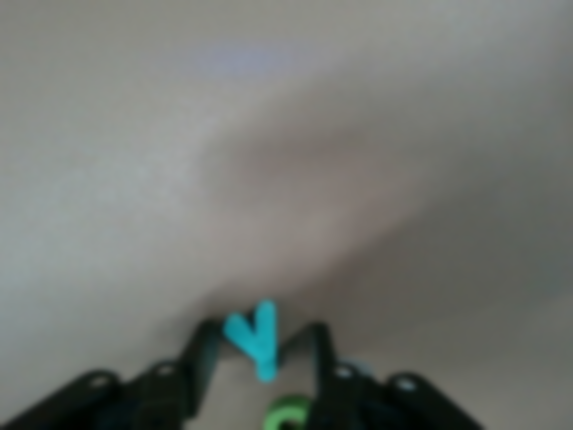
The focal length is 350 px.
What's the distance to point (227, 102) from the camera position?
13.8 centimetres

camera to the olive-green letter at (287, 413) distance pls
15.5 centimetres

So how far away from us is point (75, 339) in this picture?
15.7 centimetres

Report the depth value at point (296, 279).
15.1 centimetres

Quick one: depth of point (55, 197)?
14.5 centimetres

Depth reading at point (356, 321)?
15.5 centimetres

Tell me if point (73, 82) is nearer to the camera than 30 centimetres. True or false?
true

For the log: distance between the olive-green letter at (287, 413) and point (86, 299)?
10.4 centimetres

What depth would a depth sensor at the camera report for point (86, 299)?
15.3 centimetres

